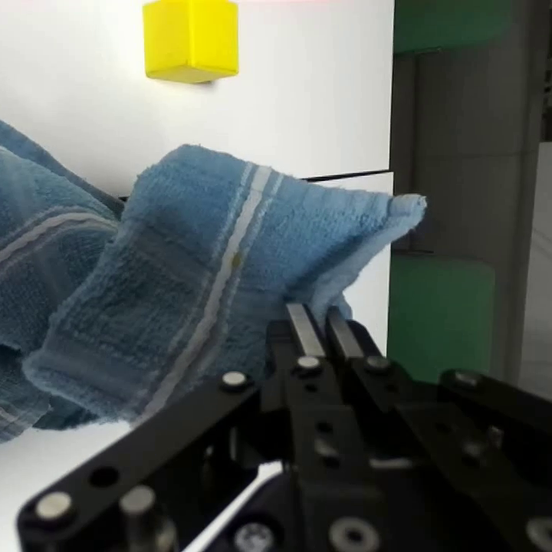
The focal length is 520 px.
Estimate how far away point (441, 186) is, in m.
1.556
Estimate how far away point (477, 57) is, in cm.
141.7
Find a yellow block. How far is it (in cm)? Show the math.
Position in the image: (190, 43)
Endpoints: (143, 42), (238, 42)
Apparent span = 238 − 143 = 95 px
True span ≈ 6.6 cm
Distance = focal length × true span ÷ apparent span = 520 × 6.6 ÷ 95 = 36.1 cm
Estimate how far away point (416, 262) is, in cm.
104.0
